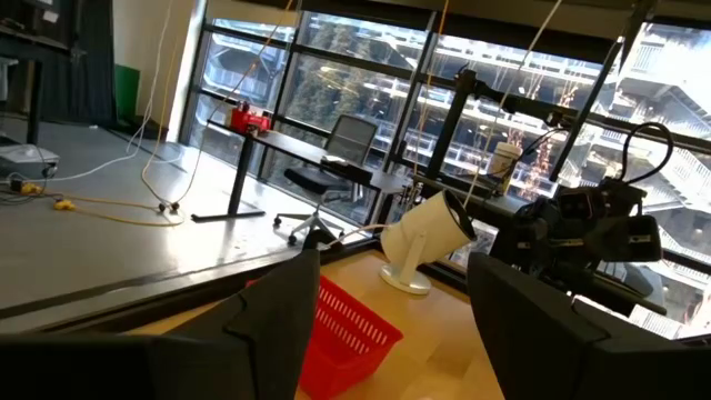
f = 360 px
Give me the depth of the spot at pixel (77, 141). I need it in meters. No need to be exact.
About 3.67 m.
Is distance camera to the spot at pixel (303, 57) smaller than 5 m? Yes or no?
Yes.
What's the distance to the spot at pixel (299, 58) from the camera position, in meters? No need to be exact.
About 4.14 m.
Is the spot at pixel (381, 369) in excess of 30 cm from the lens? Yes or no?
Yes.
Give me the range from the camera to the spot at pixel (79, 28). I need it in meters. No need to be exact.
About 2.46 m.
